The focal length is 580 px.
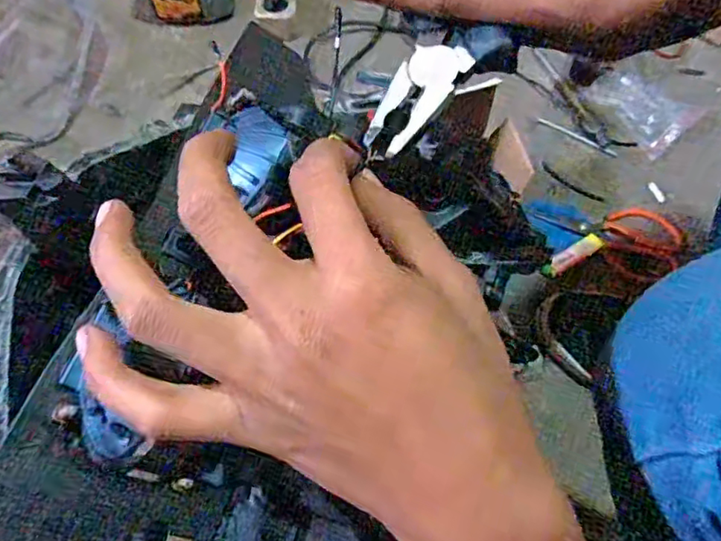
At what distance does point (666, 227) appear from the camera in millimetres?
716

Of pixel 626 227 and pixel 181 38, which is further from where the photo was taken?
pixel 181 38

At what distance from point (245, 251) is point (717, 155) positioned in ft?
2.558

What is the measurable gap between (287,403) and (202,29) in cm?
79.2

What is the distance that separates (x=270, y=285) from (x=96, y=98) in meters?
0.707

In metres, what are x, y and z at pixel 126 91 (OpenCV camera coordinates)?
(-0.310, -0.238, 0.767)

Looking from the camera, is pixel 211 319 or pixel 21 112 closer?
pixel 211 319

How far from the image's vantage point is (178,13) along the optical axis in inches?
32.20

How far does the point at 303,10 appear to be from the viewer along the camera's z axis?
87.9cm

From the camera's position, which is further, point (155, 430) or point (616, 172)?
point (616, 172)

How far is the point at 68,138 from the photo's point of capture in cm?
72.1

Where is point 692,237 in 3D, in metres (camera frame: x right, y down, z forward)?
(0.407, -0.041, 0.707)

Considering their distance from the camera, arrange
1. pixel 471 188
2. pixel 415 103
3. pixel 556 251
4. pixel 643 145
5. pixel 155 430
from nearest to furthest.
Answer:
pixel 155 430 < pixel 415 103 < pixel 471 188 < pixel 556 251 < pixel 643 145

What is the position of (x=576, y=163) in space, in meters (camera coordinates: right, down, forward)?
(0.284, -0.140, 0.759)

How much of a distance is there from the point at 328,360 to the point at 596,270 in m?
0.586

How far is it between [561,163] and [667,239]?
0.161 metres

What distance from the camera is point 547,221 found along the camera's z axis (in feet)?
2.351

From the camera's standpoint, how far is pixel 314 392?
7.16 inches

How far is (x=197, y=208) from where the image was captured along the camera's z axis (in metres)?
0.179

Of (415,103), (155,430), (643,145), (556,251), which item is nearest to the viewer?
(155,430)

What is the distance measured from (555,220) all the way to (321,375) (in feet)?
1.971

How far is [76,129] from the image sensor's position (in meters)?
0.718

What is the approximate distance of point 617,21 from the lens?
0.742 feet
